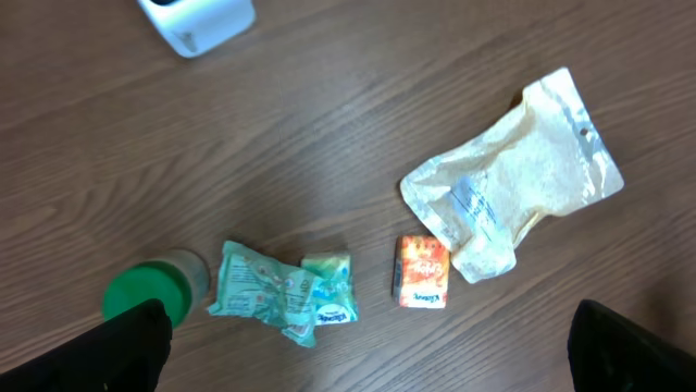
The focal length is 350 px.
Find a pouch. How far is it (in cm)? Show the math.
Pixel: (511, 186)
Edges: (437, 237), (593, 123)
Span in pixels = √((593 - 437)² + (237 - 123)²) = 193 px
Actual span ≈ 22.0 cm
Depth = focal length × actual span / span in pixels = 350 × 22.0 / 193 = 39.9 cm
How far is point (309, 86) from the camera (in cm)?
38.8
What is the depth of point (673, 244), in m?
0.438
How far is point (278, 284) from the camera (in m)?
0.356
